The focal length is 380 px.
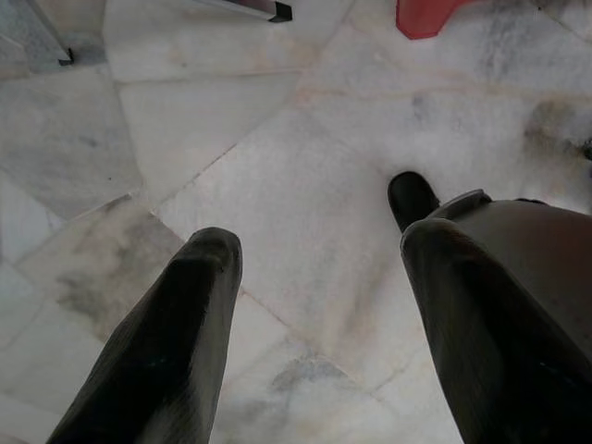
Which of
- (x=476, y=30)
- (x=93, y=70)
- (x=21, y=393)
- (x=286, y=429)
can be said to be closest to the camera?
(x=476, y=30)

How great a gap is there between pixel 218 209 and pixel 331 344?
31.9 centimetres

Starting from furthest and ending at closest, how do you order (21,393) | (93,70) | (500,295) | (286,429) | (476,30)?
1. (21,393)
2. (286,429)
3. (93,70)
4. (476,30)
5. (500,295)

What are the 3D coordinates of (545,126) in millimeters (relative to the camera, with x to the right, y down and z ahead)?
(372, -148, 573)

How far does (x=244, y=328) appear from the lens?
2.330 ft

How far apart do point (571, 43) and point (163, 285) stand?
2.272ft

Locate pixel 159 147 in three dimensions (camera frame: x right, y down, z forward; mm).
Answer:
(-255, -135, 670)

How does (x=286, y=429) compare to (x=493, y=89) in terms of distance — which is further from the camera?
(x=286, y=429)

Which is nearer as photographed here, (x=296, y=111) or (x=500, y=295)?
(x=500, y=295)

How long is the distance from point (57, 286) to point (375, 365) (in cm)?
65.7

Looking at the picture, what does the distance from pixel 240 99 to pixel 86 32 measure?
1.000 feet

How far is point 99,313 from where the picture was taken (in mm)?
764

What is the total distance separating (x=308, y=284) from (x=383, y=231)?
0.531 ft

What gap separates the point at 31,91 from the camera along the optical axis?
2.281 ft

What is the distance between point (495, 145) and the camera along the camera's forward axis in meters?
0.588

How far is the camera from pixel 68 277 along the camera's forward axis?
0.761 m

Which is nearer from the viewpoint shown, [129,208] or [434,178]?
[434,178]

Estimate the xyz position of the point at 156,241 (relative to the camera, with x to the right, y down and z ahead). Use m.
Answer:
(-0.274, 0.036, 0.707)

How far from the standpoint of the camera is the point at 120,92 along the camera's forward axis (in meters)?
0.664

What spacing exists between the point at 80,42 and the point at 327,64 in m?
0.443

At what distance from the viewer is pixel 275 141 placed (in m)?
0.637

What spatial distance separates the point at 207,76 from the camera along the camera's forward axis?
0.633m

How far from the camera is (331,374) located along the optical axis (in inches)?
27.46
